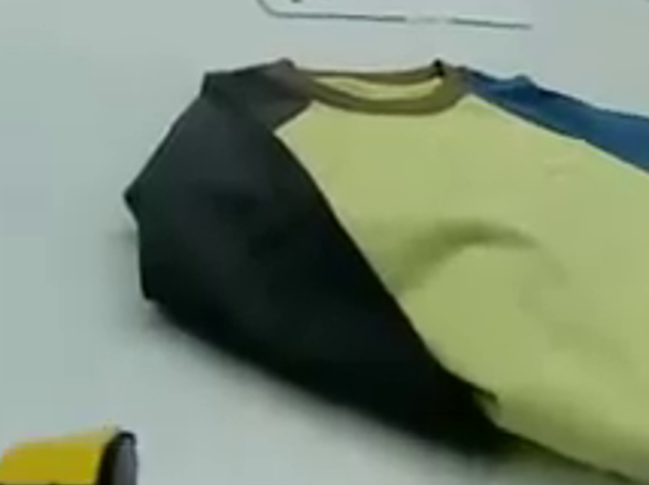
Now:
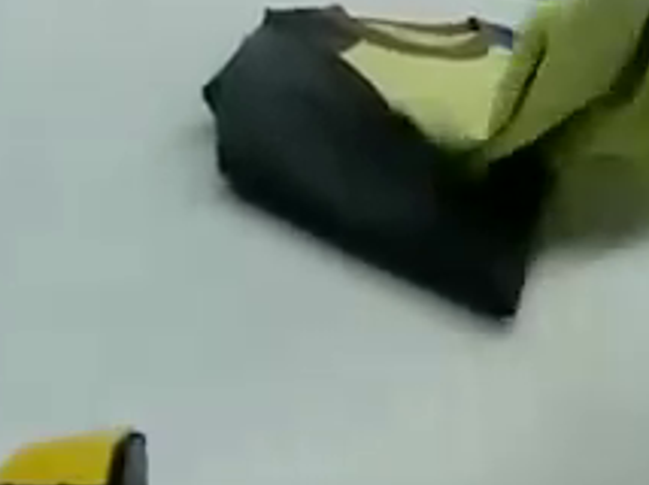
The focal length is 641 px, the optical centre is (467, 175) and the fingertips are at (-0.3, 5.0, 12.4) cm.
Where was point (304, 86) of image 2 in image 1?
[238, 181]
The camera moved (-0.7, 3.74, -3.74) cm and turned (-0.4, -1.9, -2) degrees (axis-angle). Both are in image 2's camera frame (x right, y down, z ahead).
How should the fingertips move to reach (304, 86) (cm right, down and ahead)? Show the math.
Match in image 1: (238, 181)
Lens distortion: small
Without the rotation = (238, 181) rotated by (0.4, 1.9, 2) degrees = (262, 169)
Disparity in y = 169 - 86 = 83 px
Pixels from centre = 169 - 175 = -6 px
Depth = (focal length · move down - pixels from centre · move ahead) / disparity = (641 · 3.74 - (-6) · (-3.74)) / 83 = (2397.34 - 22.44) / 83 = 2374.9 / 83 = 28.6 cm
Right of the camera ≈ -7.5 cm
Down from the camera ≈ -4.1 cm
Offset = (right, down, depth) - fingertips = (-7.5, -4.1, 28.6) - (-0.3, 5.0, 12.4) = (-7.2, -9.1, 16.2) cm
Between the fingers? no
